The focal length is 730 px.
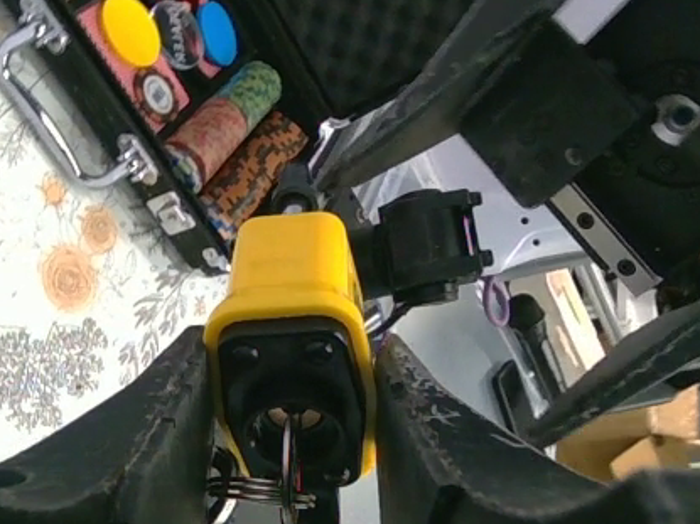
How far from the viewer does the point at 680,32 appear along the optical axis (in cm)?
21.8

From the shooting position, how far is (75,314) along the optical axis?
41.9 cm

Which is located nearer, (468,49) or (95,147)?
(468,49)

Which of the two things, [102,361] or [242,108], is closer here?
[102,361]

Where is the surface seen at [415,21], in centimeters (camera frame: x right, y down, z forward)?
(5.5, -20.8, 62.7)

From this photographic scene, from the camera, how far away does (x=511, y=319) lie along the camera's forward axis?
1011mm

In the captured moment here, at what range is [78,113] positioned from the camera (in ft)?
1.48

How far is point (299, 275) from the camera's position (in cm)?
13.1

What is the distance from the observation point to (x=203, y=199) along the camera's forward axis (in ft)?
1.61

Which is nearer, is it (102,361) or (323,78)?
(102,361)

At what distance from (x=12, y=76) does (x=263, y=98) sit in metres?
0.20

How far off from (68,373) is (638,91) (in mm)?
328

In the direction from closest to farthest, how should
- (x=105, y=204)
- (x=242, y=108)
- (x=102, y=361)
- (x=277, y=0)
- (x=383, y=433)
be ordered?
(x=383, y=433) < (x=102, y=361) < (x=105, y=204) < (x=242, y=108) < (x=277, y=0)

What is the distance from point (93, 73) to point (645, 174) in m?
0.32

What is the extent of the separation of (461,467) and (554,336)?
1035 millimetres

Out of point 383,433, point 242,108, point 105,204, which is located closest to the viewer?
point 383,433

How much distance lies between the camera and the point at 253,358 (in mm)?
124

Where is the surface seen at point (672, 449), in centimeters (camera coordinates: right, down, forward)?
(136.2, 79.6, 317.0)

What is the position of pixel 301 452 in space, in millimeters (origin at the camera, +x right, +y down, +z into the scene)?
(-9, 34, 130)

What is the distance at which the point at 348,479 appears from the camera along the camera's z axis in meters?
0.13

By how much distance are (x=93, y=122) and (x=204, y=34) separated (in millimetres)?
137

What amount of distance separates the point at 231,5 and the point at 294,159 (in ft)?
0.44

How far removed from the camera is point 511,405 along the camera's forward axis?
3.079ft
